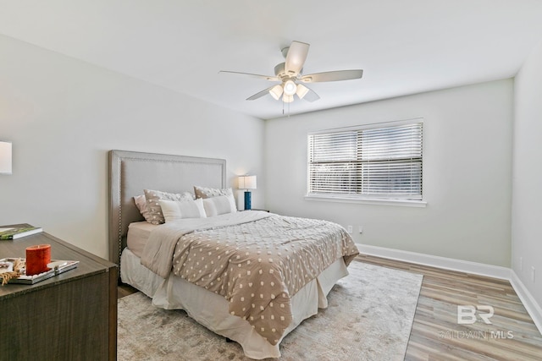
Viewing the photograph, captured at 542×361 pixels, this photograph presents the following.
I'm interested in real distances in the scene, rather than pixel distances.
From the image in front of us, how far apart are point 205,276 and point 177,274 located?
15.7 inches

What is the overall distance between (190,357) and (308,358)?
83cm

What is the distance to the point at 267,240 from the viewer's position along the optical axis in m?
2.22

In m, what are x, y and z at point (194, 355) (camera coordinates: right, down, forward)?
(-0.55, 1.26, 1.81)

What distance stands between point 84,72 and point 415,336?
4103mm

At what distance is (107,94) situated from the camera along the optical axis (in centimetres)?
296

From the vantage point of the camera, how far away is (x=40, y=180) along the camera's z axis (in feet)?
8.11

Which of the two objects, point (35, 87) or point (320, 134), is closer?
point (35, 87)

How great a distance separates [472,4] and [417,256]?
313cm

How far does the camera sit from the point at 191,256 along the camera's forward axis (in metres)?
2.17

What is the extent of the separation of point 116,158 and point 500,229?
481 centimetres

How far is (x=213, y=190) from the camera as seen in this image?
3.77m

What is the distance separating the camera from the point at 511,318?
2285 millimetres

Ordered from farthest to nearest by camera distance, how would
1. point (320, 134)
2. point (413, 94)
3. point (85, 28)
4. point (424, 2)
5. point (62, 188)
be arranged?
point (320, 134)
point (413, 94)
point (62, 188)
point (85, 28)
point (424, 2)

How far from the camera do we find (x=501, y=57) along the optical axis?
2.62 m

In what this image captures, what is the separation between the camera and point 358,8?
1.89 meters

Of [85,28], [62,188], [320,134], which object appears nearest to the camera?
[85,28]

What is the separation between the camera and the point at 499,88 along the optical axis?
3.17 meters

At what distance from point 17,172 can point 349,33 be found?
328cm

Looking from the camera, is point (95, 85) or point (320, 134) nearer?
point (95, 85)

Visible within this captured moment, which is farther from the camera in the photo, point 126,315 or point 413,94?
point 413,94

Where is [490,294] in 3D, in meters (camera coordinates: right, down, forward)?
(2.39, 1.24, 2.75)

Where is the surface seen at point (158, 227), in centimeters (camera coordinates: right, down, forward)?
(-115, 49, 260)
